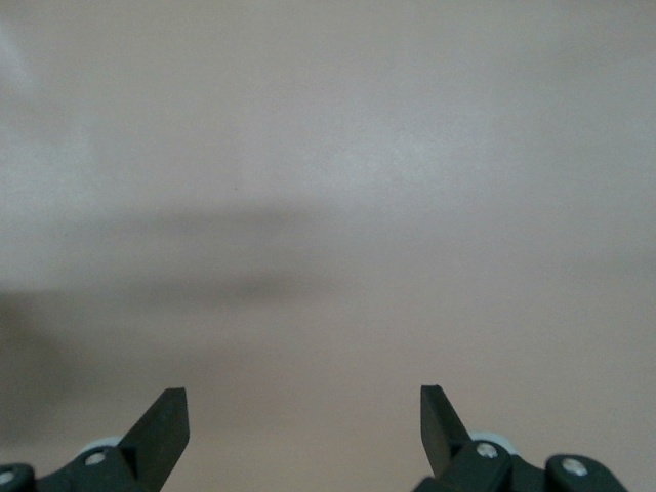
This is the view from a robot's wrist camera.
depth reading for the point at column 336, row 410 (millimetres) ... 609
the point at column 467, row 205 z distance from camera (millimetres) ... 559
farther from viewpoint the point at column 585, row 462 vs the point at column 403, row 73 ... point at column 403, row 73
